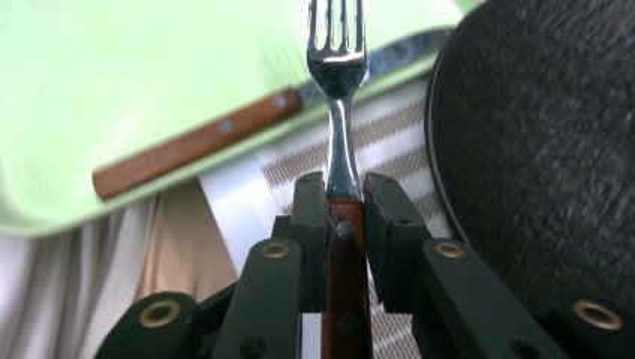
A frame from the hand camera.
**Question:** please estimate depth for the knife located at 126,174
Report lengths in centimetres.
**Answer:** Roughly 14.0 cm.

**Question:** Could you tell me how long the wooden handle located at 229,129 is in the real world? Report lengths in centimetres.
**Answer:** Roughly 9.7 cm.

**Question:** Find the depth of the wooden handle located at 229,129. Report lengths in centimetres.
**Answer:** Roughly 14.7 cm.

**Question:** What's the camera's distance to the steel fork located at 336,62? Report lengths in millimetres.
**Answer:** Roughly 112 mm.

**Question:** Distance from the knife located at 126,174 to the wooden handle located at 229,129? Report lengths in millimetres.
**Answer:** Roughly 48 mm.

